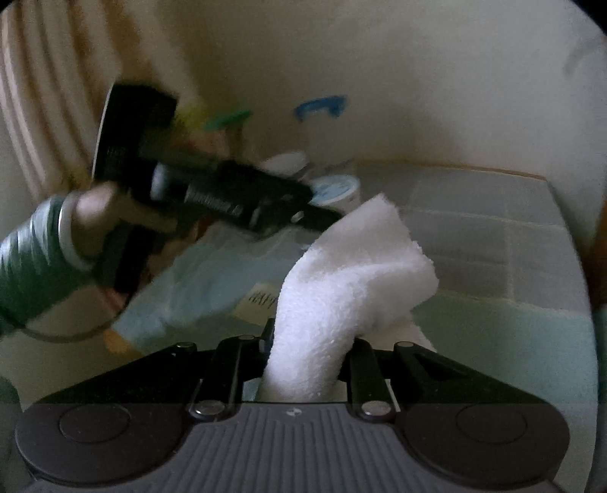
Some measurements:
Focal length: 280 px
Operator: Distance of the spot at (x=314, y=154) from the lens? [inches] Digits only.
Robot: 16.7
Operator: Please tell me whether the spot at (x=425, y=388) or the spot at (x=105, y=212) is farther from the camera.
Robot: spot at (x=105, y=212)
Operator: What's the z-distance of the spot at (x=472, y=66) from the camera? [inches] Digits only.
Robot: 12.8
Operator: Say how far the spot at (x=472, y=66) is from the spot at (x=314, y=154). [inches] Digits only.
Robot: 13.1
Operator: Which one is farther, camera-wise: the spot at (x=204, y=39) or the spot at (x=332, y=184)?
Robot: spot at (x=204, y=39)
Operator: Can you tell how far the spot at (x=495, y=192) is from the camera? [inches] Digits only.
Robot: 13.9
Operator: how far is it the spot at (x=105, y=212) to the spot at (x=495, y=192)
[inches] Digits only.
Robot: 19.5
